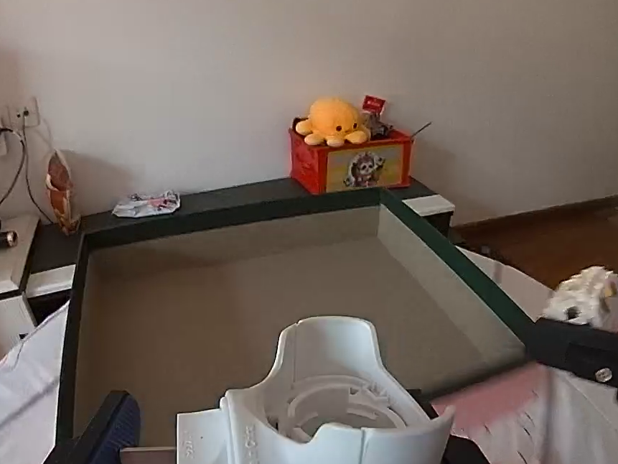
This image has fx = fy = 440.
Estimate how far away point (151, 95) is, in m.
1.138
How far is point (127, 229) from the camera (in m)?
0.361
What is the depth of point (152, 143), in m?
1.214
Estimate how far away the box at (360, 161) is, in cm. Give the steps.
Real span ≈ 36.4 cm
Edges: (291, 160), (410, 163)
Apparent span = √((410 − 291)² + (163 − 160)²) = 119 px
Depth = focal length × real span / apparent span = 440 × 36.4 / 119 = 134.6 cm
